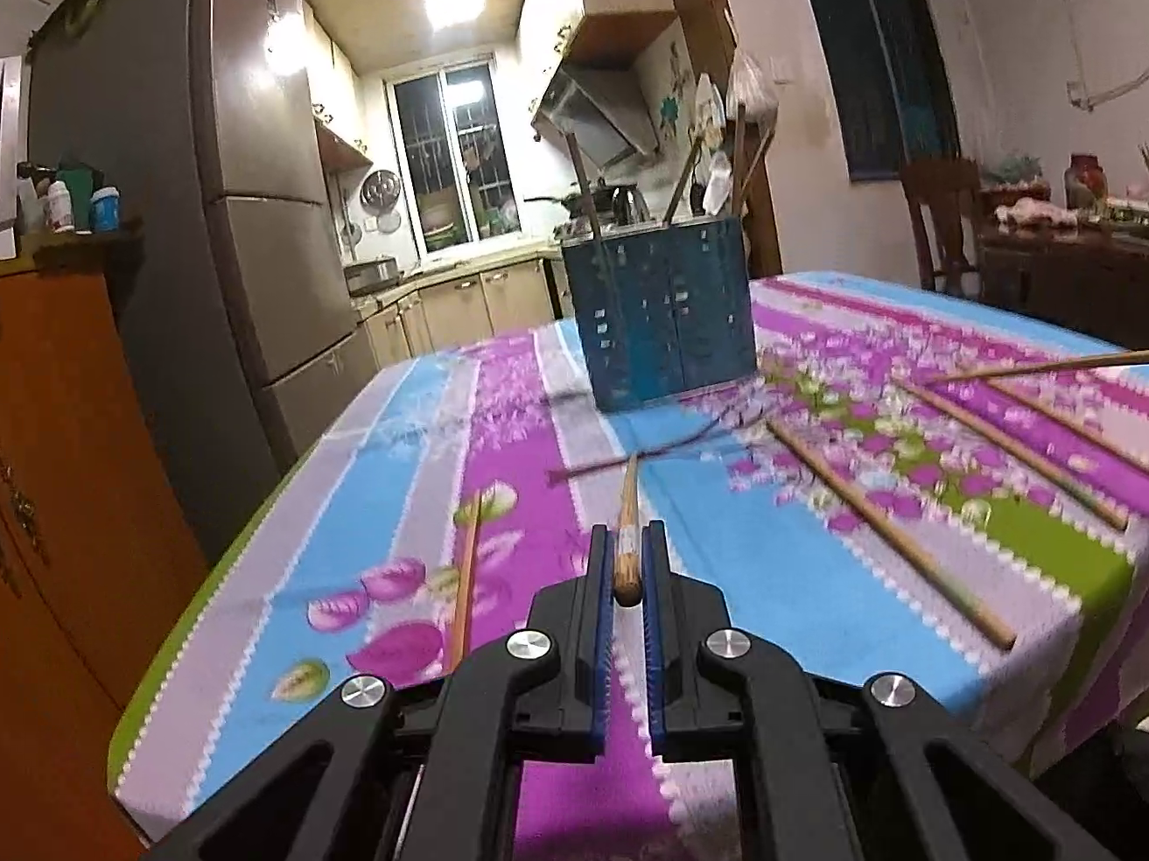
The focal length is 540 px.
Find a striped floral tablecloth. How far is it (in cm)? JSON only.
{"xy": [802, 590], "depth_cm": 20.9}
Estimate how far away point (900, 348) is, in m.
0.457
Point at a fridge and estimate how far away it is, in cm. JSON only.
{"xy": [189, 240], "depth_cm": 69.3}
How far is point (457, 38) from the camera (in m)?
2.836
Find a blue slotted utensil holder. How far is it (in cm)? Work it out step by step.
Position in the image: (662, 318)
Opposite edges: (578, 329), (749, 294)
Size in the image = √((749 − 578)² + (329 − 294)²) = 175 px
True size ≈ 14.3 cm
Depth = focal length × true size / size in the image = 540 × 14.3 / 175 = 44.1 cm
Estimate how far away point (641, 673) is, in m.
0.184
